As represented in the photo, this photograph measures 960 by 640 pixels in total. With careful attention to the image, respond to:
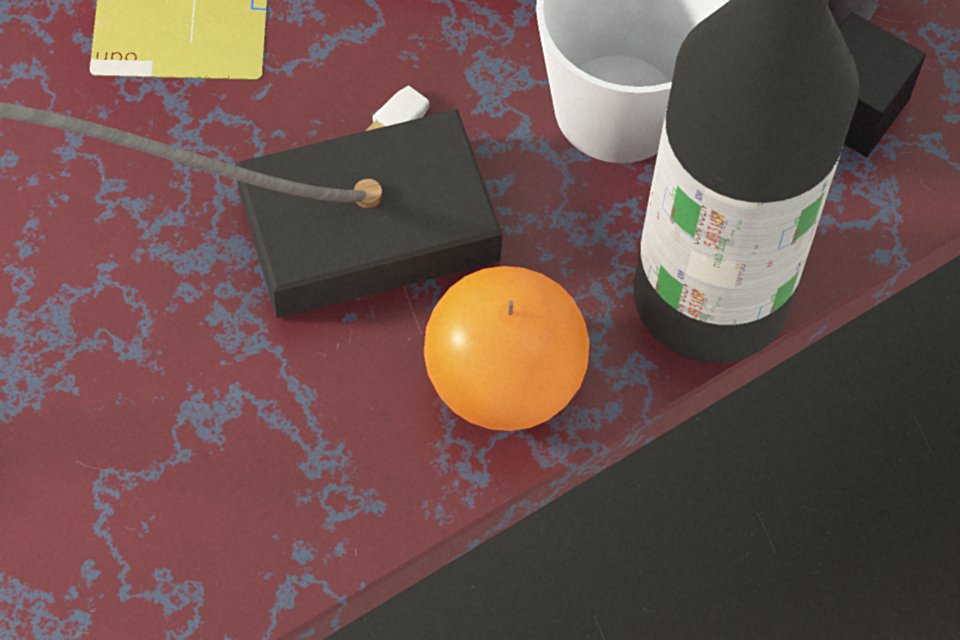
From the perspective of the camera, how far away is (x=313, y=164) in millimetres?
1097

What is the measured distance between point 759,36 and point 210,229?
0.33 m

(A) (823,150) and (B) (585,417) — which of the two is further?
(B) (585,417)

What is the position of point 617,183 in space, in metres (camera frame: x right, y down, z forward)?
(0.068, -0.067, 1.133)

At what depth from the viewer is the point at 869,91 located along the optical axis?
1.11m

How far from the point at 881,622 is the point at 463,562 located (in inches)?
14.62

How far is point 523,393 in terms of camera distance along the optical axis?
102.0 centimetres

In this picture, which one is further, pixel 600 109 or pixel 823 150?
pixel 600 109

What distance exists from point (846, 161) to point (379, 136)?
234 mm

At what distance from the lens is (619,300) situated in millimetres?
1103

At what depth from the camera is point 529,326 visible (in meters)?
1.02

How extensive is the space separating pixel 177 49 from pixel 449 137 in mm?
156

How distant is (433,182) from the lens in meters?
1.09

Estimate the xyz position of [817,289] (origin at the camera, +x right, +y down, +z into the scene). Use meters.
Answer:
(0.163, -0.015, 1.109)

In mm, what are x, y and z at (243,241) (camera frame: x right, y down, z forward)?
(-114, -38, 1111)

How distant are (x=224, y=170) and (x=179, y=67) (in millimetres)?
176

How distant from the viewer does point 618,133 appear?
110.4 cm

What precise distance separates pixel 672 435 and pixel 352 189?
104.7 cm

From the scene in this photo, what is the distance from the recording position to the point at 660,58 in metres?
1.15

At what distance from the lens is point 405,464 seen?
1060 millimetres

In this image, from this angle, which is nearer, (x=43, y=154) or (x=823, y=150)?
(x=823, y=150)
